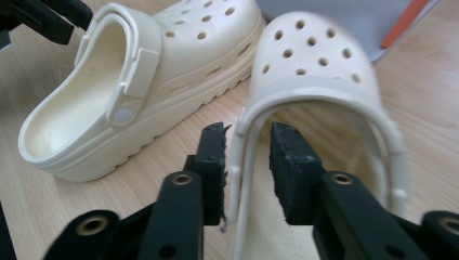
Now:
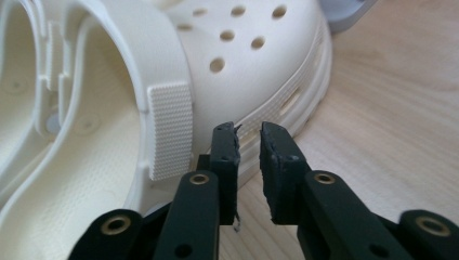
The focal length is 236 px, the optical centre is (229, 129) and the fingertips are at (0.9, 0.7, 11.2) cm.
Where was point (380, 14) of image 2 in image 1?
[395, 60]
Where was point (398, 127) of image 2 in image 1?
[411, 152]
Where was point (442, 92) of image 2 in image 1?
[443, 128]
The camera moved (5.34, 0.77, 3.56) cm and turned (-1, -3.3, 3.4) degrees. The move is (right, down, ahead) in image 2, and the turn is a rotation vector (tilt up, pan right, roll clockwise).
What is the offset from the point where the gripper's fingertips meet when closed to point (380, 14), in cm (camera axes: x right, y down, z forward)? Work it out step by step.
Same point in image 1: (395, 60)
Lens distortion: small
Without the rotation = (395, 60) rotated by (1, 3.3, -3.4) degrees = (412, 42)
Shift in x = 412 - 380 = 32 px
Pixels from centre = 412 - 229 = 183 px
Depth = (focal length * move right - pixels from centre * move ahead) / shift = (236 * 5.34 - 183 * 3.56) / 32 = (1260.24 - 651.48) / 32 = 608.76 / 32 = 19.0 cm
Right of the camera ≈ 12.3 cm
Down from the camera ≈ -9.4 cm
Offset = (right, down, depth) - fingertips = (12.3, -9.4, 19.0) - (0.9, 0.7, 11.2) = (11.4, -10.1, 7.8) cm
If I closed now, would that point be between the fingertips? no
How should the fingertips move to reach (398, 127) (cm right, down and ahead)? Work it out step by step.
Same point in image 1: (411, 152)
Lens distortion: small
Without the rotation = (411, 152) rotated by (1, 3.3, -3.4) degrees = (434, 137)
Shift in x = 434 - 398 = 36 px
Pixels from centre = 434 - 229 = 205 px
Depth = (focal length * move right - pixels from centre * move ahead) / shift = (236 * 5.34 - 205 * 3.56) / 36 = (1260.24 - 729.8) / 36 = 530.44 / 36 = 14.7 cm
Right of the camera ≈ 10.7 cm
Down from the camera ≈ -0.2 cm
Offset = (right, down, depth) - fingertips = (10.7, -0.2, 14.7) - (0.9, 0.7, 11.2) = (9.8, -0.9, 3.5) cm
If I closed now, would that point be between the fingertips? no
